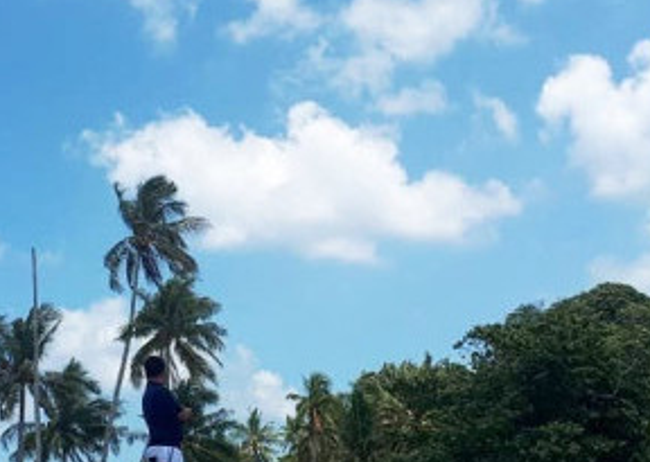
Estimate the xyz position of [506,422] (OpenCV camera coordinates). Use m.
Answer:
(5.73, 6.05, 38.58)

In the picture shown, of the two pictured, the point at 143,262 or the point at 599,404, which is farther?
the point at 143,262

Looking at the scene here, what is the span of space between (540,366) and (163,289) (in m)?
17.2

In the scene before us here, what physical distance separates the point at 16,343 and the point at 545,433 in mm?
25073

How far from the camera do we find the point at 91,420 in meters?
53.7

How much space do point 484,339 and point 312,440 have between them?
82.7 feet

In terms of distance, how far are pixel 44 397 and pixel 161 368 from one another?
4211 centimetres

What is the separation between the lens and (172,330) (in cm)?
4930

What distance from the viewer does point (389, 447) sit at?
6378 centimetres

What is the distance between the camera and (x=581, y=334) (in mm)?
39326

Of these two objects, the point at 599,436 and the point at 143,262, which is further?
the point at 143,262

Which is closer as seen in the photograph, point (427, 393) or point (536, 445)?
point (536, 445)

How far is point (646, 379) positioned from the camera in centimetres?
4043

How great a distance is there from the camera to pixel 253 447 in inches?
2787

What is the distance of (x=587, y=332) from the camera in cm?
3949

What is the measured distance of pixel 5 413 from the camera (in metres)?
53.9

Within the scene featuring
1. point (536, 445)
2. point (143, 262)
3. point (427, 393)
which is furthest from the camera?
point (427, 393)

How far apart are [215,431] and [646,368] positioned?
19747mm

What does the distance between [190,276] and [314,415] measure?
56.9 feet

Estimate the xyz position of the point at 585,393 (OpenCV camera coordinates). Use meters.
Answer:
(8.31, 5.17, 38.98)

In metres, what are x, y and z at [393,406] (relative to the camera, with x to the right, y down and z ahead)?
(3.61, 9.27, 64.22)

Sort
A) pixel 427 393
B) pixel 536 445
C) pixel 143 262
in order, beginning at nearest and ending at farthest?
pixel 536 445 → pixel 143 262 → pixel 427 393

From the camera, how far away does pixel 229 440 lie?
5508 cm
